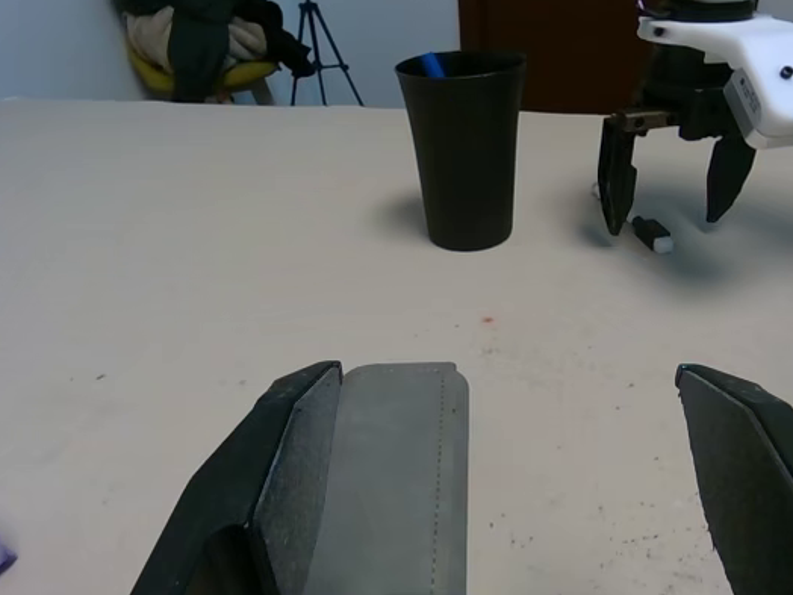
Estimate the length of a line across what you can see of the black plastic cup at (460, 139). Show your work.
Actual span ~ 13.3 cm
Endpoints: (460, 52), (460, 250)
Span in the image = 250 - 52 = 198 px
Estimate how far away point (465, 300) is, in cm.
35.3
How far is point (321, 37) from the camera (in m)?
2.196
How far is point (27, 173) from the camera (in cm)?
61.7
